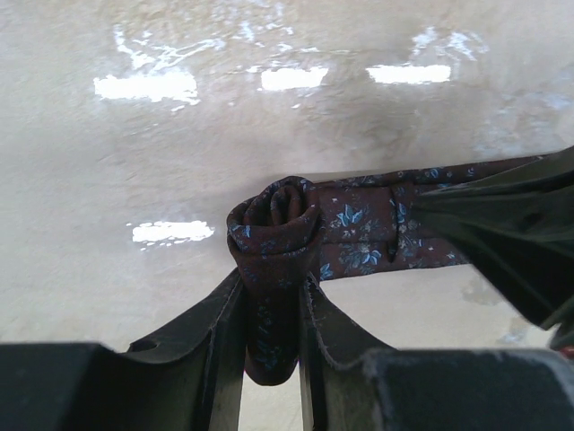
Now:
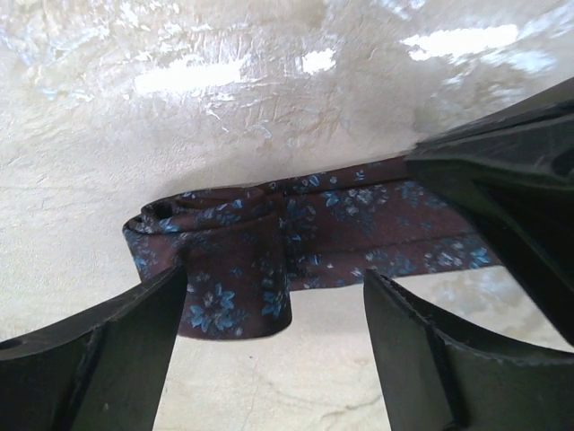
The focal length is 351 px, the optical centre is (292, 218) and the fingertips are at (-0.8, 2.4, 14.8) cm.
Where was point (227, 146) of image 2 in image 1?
[318, 154]
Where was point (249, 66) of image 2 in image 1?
[346, 87]
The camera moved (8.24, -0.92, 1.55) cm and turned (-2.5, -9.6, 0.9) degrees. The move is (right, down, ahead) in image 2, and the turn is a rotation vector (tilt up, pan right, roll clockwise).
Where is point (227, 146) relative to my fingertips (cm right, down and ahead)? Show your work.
Same point in image 1: (318, 154)
Lens distortion: small
Corrected for the turn = (318, 154) rotated by (2.5, 9.6, -0.9) degrees = (378, 135)
Disparity in x = 378 - 227 = 151 px
Pixels from centre = 378 - 292 = 86 px
Depth = (focal length * move right - pixels from centre * move ahead) / disparity = (351 * 8.24 - 86 * 1.55) / 151 = (2892.24 - 133.3) / 151 = 2758.94 / 151 = 18.3 cm
Right of the camera = (x - centre x) * depth / focal length = (227 - 292) * 18.3 / 351 = -3.4 cm
Down from the camera = (y - centre y) * depth / focal length = (146 - 218) * 18.3 / 351 = -3.8 cm
From the fingertips = (right, down, depth) - fingertips = (-3.4, -3.8, 18.3) - (-0.8, 2.4, 14.8) = (-2.6, -6.2, 3.5) cm
Would the fingertips close on that exact spot? no
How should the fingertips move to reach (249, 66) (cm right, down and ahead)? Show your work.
Same point in image 1: (346, 87)
Lens distortion: small
Corrected for the turn = (346, 87) rotated by (2.5, 9.6, -0.9) degrees = (408, 62)
Disparity in x = 408 - 249 = 159 px
Pixels from centre = 408 - 292 = 116 px
Depth = (focal length * move right - pixels from centre * move ahead) / disparity = (351 * 8.24 - 116 * 1.55) / 159 = (2892.24 - 179.8) / 159 = 2712.44 / 159 = 17.1 cm
Right of the camera = (x - centre x) * depth / focal length = (249 - 292) * 17.1 / 351 = -2.1 cm
Down from the camera = (y - centre y) * depth / focal length = (66 - 218) * 17.1 / 351 = -7.4 cm
From the fingertips = (right, down, depth) - fingertips = (-2.1, -7.4, 17.1) - (-0.8, 2.4, 14.8) = (-1.3, -9.8, 2.3) cm
Would the fingertips close on that exact spot? no
